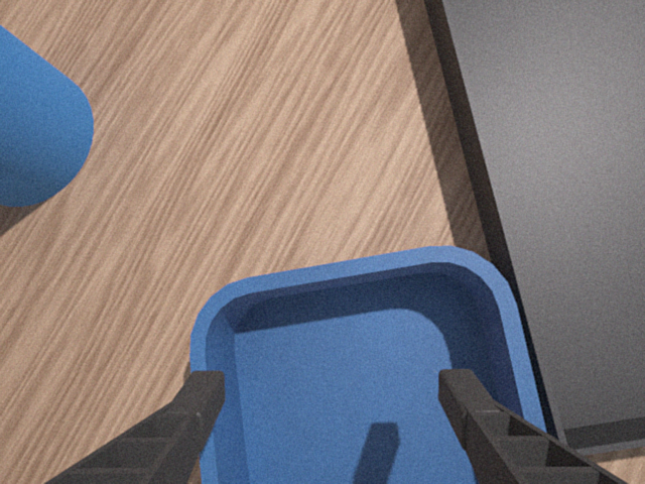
Q1. Compute the depth of the tray at (357,368) in camera coordinates. Reply in plain English.
A1. From the viewpoint of this photo, the tray at (357,368) is 18.3 centimetres away.

Q2. what depth is the point at (367,163) at
Reply in plain English.
A2. Along the camera's viewing axis, the point at (367,163) is 20.1 centimetres out.

Q3. For this image, determine the depth of the point at (576,57). Reply in plain English.
A3. The point at (576,57) is at a depth of 19.3 centimetres.

Q4. Please report the distance between the lens and the point at (486,249). Reply in plain English.
A4. The camera is separated from the point at (486,249) by 18.8 centimetres.

